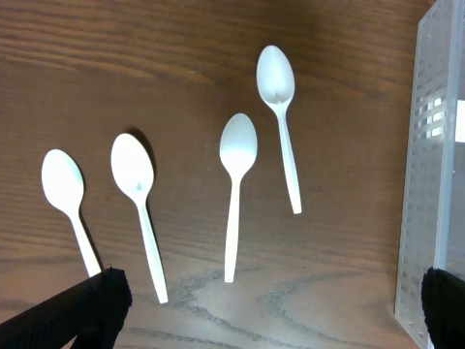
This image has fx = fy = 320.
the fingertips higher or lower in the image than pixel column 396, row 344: higher
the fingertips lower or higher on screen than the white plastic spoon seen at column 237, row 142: lower
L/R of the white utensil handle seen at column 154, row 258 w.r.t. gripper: left
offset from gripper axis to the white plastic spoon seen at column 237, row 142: left by 3.4 centimeters, down by 3.7 centimeters
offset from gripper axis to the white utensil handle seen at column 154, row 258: left by 11.5 centimeters, down by 13.7 centimeters
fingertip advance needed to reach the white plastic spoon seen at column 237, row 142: 22.7 centimeters
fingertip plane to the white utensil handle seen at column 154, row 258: 17.1 centimeters
